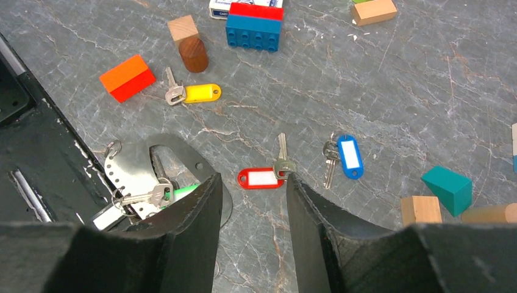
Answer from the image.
Q1. After rotating the image 360 degrees, does the white label at (347, 144) appear to the left of the orange block at (130, 77)?
A1. no

Q2. After rotating the photo 90 degrees counterclockwise, is the orange block at (130, 77) lower or higher than the white label at (347, 144)?
A2. lower

